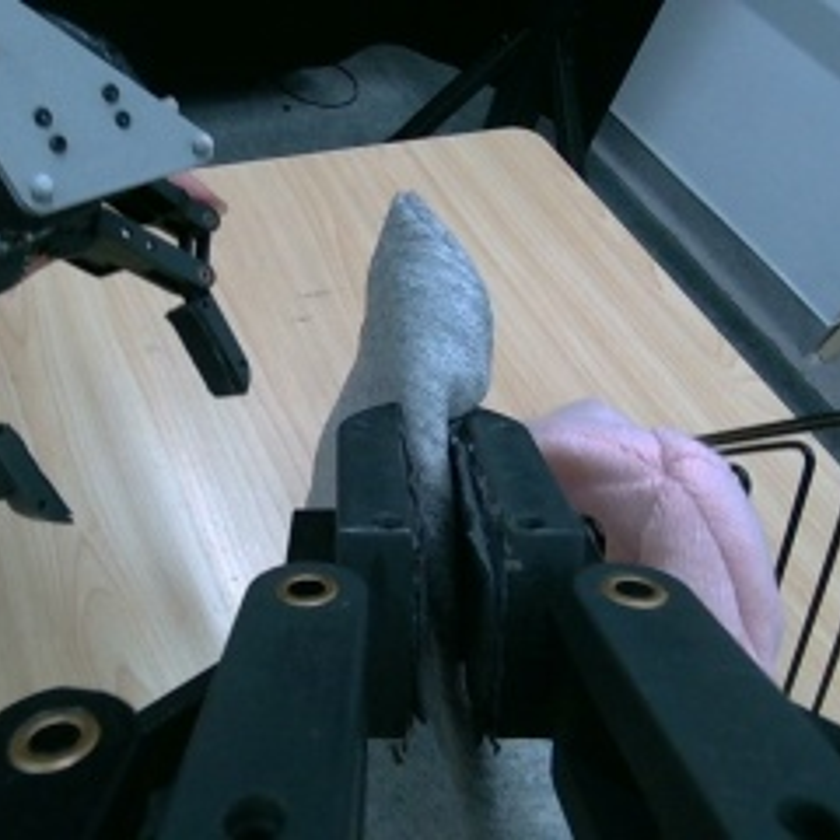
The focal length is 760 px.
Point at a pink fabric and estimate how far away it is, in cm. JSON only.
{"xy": [645, 481], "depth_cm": 22.8}
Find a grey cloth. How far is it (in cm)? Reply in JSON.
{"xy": [442, 365], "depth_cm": 10.9}
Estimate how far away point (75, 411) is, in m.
0.434
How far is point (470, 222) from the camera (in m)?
0.598
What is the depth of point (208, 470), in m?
0.425
